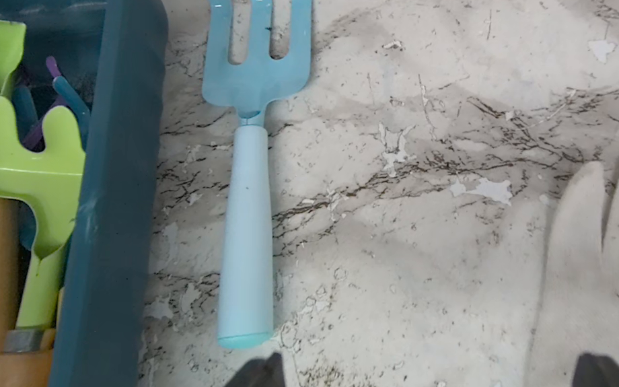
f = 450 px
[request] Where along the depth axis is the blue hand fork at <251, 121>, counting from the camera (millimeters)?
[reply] 257 mm
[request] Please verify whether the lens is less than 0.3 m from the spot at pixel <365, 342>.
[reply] Yes
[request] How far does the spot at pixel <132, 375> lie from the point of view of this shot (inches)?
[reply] 9.4 in
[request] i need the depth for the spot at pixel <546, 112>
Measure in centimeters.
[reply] 23.1 cm
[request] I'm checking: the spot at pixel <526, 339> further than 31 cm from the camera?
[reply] No
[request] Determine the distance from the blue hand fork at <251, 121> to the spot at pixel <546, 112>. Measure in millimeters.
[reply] 165 mm
